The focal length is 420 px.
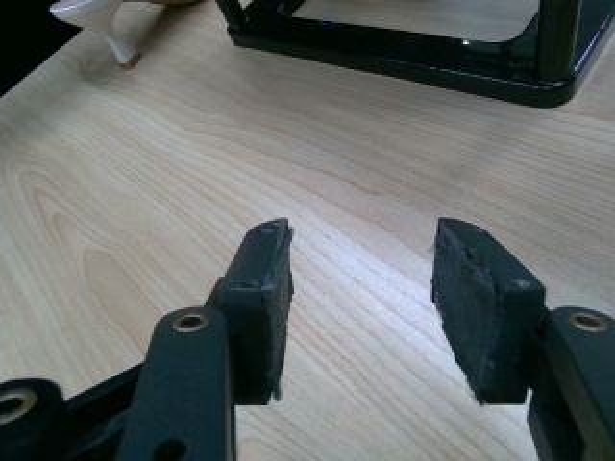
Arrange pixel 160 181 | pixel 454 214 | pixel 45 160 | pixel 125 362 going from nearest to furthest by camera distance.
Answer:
pixel 454 214 < pixel 125 362 < pixel 160 181 < pixel 45 160

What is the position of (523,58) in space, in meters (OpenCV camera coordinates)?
(0.114, -0.090, 0.212)

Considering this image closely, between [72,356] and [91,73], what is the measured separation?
1.010 ft

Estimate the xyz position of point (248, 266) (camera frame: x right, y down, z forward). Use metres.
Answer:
(-0.011, 0.007, 0.081)

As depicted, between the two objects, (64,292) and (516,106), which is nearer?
(516,106)

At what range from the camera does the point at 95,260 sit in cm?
27.2

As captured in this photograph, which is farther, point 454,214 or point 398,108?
point 398,108

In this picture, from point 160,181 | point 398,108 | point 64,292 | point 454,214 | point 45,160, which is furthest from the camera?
point 45,160

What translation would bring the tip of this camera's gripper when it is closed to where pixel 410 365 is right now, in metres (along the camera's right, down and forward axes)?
(0.026, 0.048, 0.053)

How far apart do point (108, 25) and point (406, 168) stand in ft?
1.039

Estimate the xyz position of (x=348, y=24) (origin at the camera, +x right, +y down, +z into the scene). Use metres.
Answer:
(0.029, -0.144, 0.289)

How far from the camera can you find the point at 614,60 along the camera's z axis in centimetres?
20.5

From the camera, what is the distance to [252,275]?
0.077m

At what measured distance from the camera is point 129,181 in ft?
0.996

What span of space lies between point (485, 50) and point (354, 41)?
0.289 feet

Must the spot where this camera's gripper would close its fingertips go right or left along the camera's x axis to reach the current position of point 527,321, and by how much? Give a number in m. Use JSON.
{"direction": "right", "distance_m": 0.023}

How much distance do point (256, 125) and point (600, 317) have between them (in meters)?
0.247

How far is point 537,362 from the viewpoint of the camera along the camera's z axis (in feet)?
0.224

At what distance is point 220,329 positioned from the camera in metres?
0.069

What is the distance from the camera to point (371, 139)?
9.38 inches

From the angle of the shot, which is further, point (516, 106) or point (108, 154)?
point (108, 154)

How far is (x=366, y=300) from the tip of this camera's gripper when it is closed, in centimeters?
8.0

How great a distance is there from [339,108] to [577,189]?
14.3 centimetres

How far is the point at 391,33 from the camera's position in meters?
0.265

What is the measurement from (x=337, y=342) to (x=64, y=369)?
156mm

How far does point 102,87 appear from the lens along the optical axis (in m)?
0.401

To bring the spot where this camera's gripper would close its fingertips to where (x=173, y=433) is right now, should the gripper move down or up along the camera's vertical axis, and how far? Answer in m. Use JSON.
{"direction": "down", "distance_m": 0.017}
